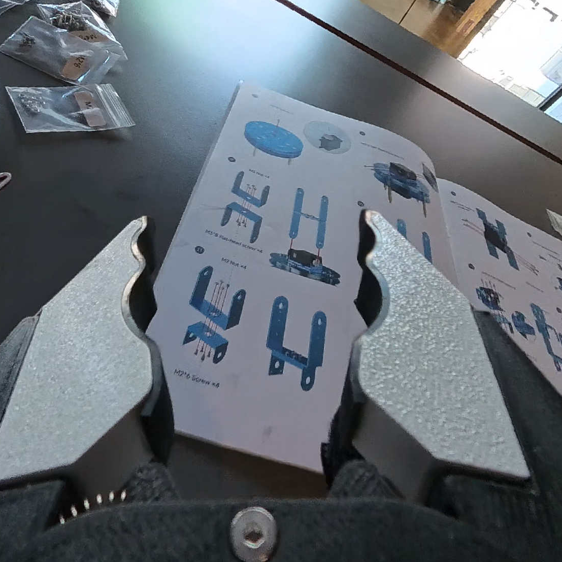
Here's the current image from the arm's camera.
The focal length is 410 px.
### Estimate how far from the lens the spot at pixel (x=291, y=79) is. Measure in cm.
37 cm

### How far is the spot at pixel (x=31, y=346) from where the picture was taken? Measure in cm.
8 cm

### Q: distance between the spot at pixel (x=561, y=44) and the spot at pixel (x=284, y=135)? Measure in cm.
409 cm

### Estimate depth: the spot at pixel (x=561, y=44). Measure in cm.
324 cm

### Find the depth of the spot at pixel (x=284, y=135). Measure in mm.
313 mm

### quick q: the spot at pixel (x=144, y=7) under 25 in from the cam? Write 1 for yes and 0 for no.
1

